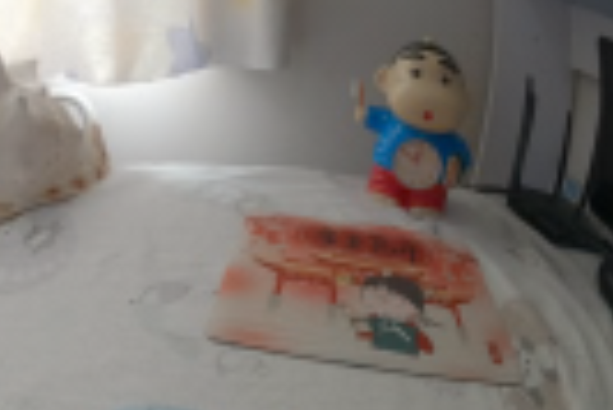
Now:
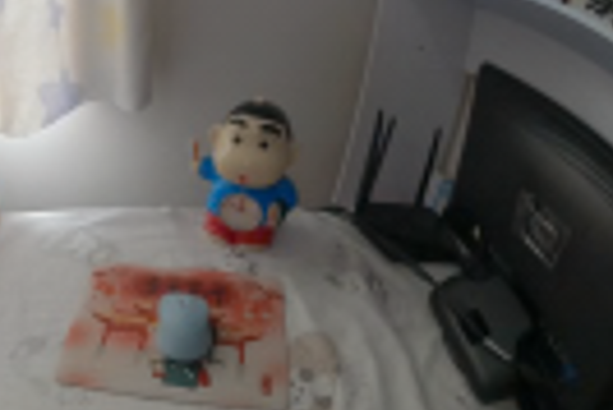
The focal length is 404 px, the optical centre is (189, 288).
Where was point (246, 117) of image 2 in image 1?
[422, 51]
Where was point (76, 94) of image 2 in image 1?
[202, 53]
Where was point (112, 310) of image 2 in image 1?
[282, 258]
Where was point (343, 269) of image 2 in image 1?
[518, 243]
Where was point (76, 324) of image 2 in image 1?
[233, 269]
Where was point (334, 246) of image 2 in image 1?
[501, 223]
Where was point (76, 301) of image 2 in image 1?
[227, 246]
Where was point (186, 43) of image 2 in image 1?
[320, 12]
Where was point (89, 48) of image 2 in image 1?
[218, 5]
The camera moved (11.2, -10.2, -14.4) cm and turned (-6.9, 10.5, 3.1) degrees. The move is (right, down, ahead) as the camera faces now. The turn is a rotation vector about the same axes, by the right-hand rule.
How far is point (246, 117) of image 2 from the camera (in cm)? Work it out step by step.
Same point in image 1: (422, 51)
Lens distortion: too large to triangulate
Depth by eye ≈ 49.3 cm
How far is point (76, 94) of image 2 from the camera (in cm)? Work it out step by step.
Same point in image 1: (202, 53)
Lens distortion: too large to triangulate
Depth by eye ≈ 69.8 cm
